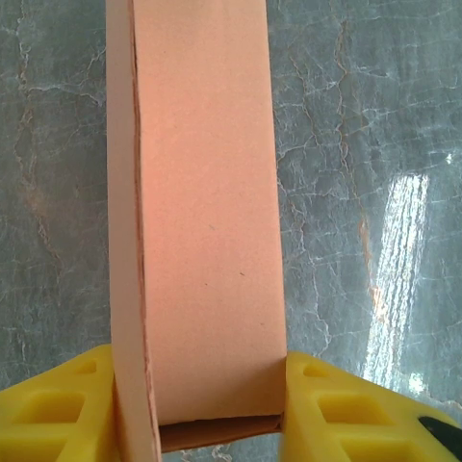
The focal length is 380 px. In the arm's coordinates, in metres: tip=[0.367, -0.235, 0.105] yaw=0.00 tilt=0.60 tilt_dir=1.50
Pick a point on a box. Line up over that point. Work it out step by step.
Box: at (204, 192)
Where the gripper would land: (199, 372)
Error right in the image ≈ 0.001 m
Error up in the image ≈ 0.041 m
Image right, in the arm's axes = (cos(yaw), sin(yaw)) = (cos(0.00), sin(0.00)) = (1.000, 0.000)
Image up, in the arm's axes = (-sin(yaw), cos(yaw)) = (0.000, 1.000)
Move = error right × image right + error up × image up = 0.001 × (1.000, 0.000) + 0.041 × (0.000, 1.000) = (0.001, 0.041) m
New position = tip + move = (0.367, -0.235) + (0.001, 0.041) = (0.368, -0.194) m
Length of the move = √(0.001² + 0.041²) = 0.041 m
Lined up before moving (within 0.02 m)? 0.041 ≥ 0.02, so no
